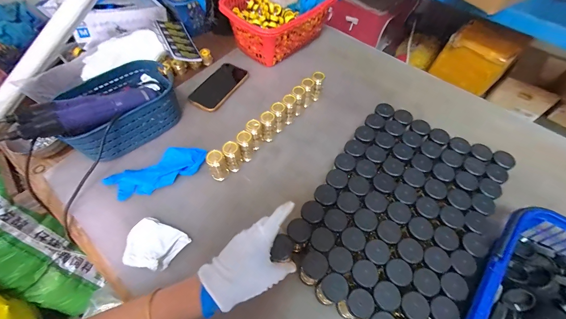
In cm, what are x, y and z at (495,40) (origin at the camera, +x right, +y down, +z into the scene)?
(85.7, -47.9, 104.3)

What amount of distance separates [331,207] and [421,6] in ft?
5.408

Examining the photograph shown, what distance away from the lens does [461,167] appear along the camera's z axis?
43.1 centimetres

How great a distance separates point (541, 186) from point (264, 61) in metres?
0.638

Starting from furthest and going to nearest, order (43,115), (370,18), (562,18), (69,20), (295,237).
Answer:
(370,18)
(562,18)
(69,20)
(43,115)
(295,237)

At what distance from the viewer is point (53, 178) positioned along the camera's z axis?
489mm

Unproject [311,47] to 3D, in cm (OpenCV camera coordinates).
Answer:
(7.4, -28.9, 66.7)

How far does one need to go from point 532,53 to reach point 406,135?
4.023 feet

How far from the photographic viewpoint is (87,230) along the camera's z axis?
17.61 inches

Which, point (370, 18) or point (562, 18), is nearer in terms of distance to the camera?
point (562, 18)

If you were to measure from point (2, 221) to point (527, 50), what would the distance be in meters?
1.943

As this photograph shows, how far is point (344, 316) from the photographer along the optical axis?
37.8cm

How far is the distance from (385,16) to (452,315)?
1.340 meters

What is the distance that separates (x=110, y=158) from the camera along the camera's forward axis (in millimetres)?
489

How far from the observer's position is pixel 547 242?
0.393m

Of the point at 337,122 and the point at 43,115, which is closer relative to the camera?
the point at 43,115

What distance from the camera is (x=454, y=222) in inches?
15.05

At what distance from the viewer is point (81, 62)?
1.692ft

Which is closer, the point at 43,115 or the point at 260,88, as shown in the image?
the point at 43,115

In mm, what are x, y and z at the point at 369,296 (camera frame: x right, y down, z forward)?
(110, 174, 328)

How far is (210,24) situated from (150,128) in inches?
13.36

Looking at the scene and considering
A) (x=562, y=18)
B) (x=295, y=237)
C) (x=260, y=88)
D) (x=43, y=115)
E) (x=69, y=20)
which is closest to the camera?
(x=295, y=237)

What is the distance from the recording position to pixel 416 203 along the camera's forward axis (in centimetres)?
39.8
